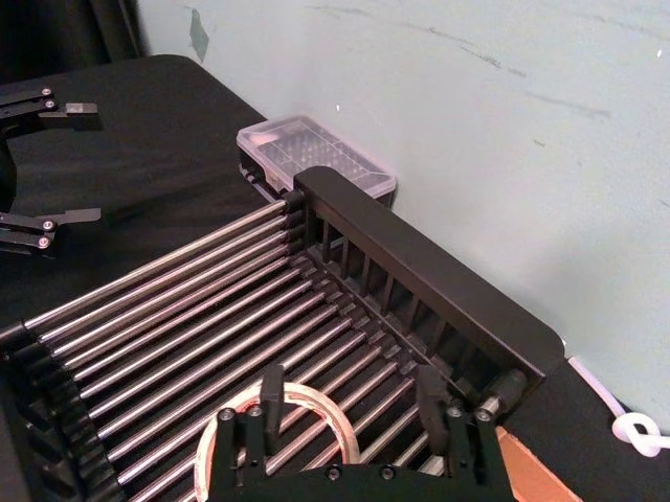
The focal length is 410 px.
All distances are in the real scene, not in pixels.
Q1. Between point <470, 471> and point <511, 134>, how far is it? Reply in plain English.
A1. About 22.0 centimeters.

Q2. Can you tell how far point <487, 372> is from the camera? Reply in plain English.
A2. Maybe 25.0 centimeters.

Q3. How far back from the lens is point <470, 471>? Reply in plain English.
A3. It's about 14.0 centimeters away.

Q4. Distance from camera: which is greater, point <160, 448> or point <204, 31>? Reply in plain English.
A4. I'd go with point <204, 31>.

